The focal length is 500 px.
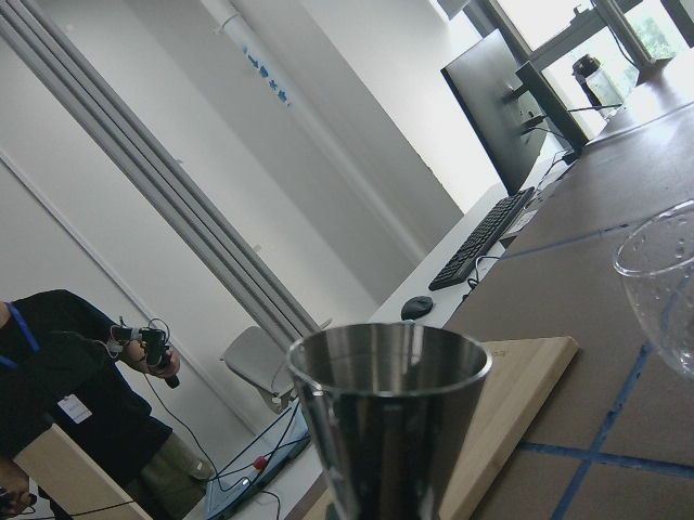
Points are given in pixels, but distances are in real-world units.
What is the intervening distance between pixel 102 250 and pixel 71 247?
0.14 metres

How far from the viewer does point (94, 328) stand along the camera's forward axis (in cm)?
168.4

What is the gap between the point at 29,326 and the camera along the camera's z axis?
5.230 feet

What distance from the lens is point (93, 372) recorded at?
1170 mm

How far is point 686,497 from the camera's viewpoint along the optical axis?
0.35 metres

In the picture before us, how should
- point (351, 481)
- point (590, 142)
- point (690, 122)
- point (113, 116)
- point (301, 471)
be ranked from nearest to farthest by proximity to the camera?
point (351, 481) → point (113, 116) → point (690, 122) → point (301, 471) → point (590, 142)

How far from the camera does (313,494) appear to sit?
701 mm

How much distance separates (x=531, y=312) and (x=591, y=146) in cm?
61.0

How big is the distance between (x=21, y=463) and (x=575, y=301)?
1140 millimetres

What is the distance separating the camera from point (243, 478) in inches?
44.57

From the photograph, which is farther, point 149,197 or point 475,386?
point 149,197

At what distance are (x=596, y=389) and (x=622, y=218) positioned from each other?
358 mm

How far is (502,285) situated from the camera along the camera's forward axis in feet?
2.79

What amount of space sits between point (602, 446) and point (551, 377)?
11.5cm

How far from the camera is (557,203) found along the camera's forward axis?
0.99 metres

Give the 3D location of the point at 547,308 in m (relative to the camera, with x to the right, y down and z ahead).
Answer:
(0.273, 0.062, 0.690)

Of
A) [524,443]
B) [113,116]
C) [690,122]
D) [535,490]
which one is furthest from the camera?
[690,122]

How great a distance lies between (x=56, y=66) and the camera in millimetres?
673

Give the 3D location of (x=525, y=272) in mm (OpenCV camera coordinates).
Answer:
(294, 16, 836)

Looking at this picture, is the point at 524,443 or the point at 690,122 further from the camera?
the point at 690,122

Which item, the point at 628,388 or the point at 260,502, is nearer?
the point at 628,388

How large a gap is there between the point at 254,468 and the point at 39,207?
194.9 centimetres

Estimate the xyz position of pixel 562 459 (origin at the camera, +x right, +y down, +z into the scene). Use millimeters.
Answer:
(194, 178, 454)
